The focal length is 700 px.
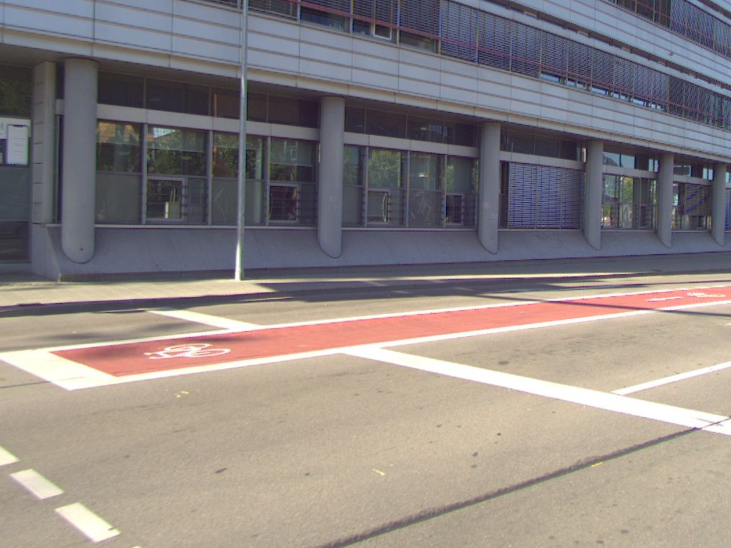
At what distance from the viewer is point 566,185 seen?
80.6 ft

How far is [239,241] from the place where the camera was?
14981 mm

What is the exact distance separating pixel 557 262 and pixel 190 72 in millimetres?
13339

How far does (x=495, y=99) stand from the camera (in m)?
20.0

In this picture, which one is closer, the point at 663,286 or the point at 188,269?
the point at 188,269

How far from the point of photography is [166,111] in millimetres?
15400

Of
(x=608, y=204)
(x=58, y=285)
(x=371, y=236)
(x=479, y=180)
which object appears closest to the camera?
(x=58, y=285)

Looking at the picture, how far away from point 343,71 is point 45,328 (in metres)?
9.78

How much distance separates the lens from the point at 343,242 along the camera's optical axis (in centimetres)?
1806

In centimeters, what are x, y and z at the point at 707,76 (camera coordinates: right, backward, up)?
(1501, -2929, 829)

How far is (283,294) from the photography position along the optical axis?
1362 cm

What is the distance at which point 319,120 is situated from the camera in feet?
58.5

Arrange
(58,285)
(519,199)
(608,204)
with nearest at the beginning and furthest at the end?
(58,285)
(519,199)
(608,204)

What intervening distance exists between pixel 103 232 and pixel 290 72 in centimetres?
534

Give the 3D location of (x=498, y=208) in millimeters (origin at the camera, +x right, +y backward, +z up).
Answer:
(4413, -22592, 2092)

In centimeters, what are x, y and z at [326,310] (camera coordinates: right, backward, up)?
(-62, -1137, -55)

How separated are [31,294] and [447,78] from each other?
38.5 ft

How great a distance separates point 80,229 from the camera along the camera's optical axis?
14021mm

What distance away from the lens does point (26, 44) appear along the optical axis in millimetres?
12955

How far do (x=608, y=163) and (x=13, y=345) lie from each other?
23072 mm

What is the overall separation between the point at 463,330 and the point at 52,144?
9720 mm

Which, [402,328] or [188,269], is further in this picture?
[188,269]

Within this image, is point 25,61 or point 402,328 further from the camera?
point 25,61
